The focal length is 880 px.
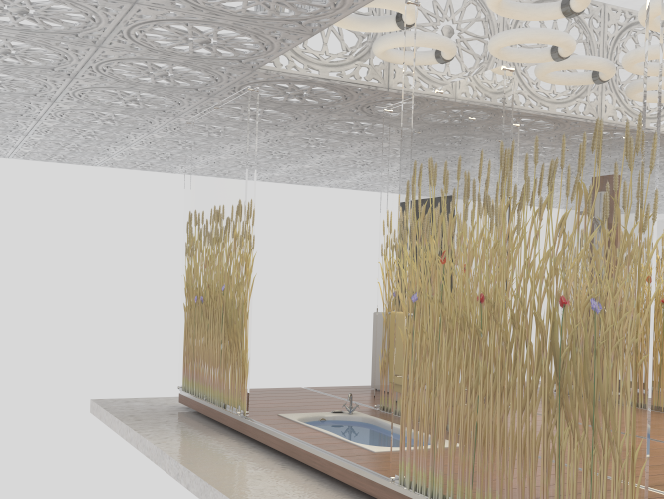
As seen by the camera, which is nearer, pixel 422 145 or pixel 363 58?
pixel 422 145

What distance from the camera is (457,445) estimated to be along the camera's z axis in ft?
13.5

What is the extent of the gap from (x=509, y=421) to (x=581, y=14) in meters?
1.70

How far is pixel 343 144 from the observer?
1088 centimetres

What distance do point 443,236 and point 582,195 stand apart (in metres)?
1.03

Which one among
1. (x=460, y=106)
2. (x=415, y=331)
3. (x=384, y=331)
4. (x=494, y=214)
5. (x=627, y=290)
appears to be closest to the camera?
(x=627, y=290)

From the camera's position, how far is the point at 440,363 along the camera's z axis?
14.1 feet

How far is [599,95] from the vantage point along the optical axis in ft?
11.0

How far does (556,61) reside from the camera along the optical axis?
3.59 m

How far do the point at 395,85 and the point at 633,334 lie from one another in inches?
203

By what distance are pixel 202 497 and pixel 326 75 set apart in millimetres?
3797

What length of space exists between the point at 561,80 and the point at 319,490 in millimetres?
2871

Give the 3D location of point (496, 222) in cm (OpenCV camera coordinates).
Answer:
(73, -12, 392)

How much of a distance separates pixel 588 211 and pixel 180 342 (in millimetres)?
5842

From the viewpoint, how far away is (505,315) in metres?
3.81

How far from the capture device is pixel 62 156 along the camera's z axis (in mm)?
13012

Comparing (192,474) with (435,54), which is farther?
(192,474)

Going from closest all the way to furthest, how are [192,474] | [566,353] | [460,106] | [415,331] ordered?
[566,353] → [460,106] → [415,331] → [192,474]

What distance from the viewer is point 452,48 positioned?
14.2 ft

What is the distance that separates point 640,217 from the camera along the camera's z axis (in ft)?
10.2

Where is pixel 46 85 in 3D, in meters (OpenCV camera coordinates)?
(-2.58, -1.48, 8.29)

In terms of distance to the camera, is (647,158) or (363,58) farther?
(363,58)

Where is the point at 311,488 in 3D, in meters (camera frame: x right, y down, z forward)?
(-0.12, 1.43, 5.26)
